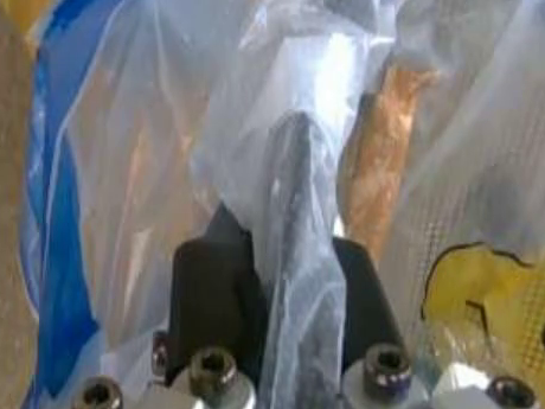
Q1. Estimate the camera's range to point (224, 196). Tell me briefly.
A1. Roughly 0.127 m.

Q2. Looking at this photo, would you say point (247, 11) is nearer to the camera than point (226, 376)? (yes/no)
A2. no

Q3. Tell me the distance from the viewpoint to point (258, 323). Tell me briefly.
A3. 0.109 m from the camera.

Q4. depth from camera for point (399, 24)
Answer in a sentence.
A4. Point (399, 24) sits about 0.158 m away.

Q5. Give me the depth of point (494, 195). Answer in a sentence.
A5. It's roughly 0.217 m from the lens.

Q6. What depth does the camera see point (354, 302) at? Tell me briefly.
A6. About 0.112 m.

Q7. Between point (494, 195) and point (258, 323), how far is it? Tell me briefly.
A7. approx 0.136 m

